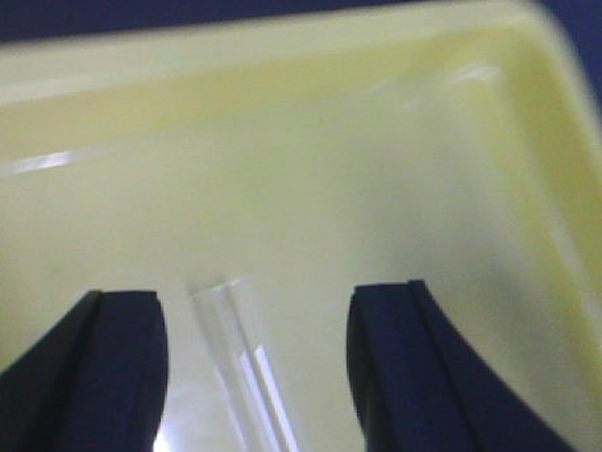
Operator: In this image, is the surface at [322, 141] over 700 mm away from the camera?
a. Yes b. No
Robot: b
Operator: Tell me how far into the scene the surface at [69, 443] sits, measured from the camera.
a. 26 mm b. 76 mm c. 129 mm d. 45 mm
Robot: b
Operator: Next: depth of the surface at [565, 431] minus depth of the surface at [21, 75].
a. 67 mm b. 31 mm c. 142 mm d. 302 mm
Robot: c
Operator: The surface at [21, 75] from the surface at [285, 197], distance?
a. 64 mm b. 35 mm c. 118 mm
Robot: c
